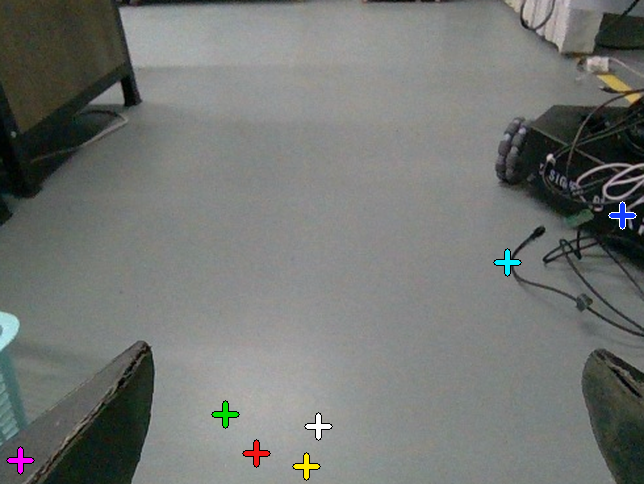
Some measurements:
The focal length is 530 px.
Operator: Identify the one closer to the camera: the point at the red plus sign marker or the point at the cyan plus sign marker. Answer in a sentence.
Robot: The point at the red plus sign marker is closest.
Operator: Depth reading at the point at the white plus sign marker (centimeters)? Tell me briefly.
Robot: Approximately 67.8 cm.
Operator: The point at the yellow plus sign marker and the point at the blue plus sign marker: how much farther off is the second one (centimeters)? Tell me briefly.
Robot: Estimated 26.4 cm.
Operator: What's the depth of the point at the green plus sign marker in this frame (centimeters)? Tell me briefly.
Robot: About 69.8 cm from the camera.
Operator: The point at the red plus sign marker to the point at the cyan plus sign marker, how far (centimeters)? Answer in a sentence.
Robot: They're about 57.8 cm apart.
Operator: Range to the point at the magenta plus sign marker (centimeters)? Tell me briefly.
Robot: 6.8 cm from the camera.
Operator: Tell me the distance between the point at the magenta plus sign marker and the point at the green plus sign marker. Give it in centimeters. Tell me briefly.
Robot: About 66.8 cm.
